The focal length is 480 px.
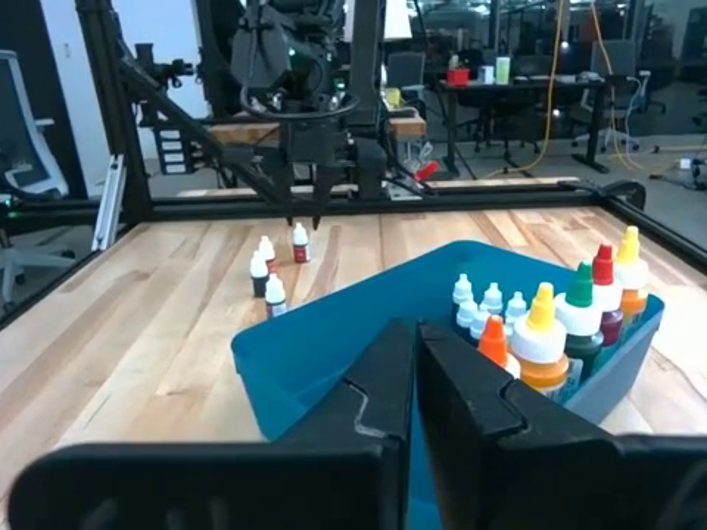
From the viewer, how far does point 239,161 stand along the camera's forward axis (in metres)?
0.80

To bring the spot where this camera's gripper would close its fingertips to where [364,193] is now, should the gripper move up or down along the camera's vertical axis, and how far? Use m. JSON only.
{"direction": "up", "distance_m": 0.134}

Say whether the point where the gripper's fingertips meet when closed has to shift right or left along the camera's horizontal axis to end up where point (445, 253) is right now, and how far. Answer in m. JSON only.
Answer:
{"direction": "right", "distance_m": 0.065}

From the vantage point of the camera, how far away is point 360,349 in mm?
378

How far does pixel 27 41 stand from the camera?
3.16 metres

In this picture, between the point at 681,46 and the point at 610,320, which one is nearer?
the point at 610,320

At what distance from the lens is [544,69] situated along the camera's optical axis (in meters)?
3.31

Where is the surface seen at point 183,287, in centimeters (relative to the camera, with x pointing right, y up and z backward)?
(-19.3, -2.6, -55.6)

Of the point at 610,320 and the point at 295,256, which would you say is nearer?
the point at 610,320

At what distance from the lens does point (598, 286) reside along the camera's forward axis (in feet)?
0.91

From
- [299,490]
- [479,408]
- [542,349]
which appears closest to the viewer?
[299,490]

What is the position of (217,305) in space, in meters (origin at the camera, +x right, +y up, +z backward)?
(-0.141, -0.042, -0.505)

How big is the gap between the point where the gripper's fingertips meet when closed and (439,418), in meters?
0.03

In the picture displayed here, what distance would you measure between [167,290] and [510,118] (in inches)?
134.00

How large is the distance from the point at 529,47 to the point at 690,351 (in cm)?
349.4

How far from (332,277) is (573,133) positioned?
3.80m

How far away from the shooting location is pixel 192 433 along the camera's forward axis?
320mm

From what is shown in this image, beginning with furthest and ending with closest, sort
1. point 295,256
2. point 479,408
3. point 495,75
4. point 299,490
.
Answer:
point 495,75 > point 295,256 > point 479,408 > point 299,490

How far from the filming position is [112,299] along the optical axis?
0.54 m

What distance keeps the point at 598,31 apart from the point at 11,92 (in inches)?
143.76

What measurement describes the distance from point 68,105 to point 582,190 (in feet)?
11.82

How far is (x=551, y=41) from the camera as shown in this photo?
3.32m

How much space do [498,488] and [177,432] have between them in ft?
1.01

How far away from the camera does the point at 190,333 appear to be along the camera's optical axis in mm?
450

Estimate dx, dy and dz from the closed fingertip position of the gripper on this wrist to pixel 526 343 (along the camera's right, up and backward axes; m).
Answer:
(0.073, -0.022, -0.134)

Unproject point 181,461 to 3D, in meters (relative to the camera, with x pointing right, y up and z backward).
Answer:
(-0.012, -0.014, -0.034)

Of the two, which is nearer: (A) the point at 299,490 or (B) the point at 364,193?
(A) the point at 299,490
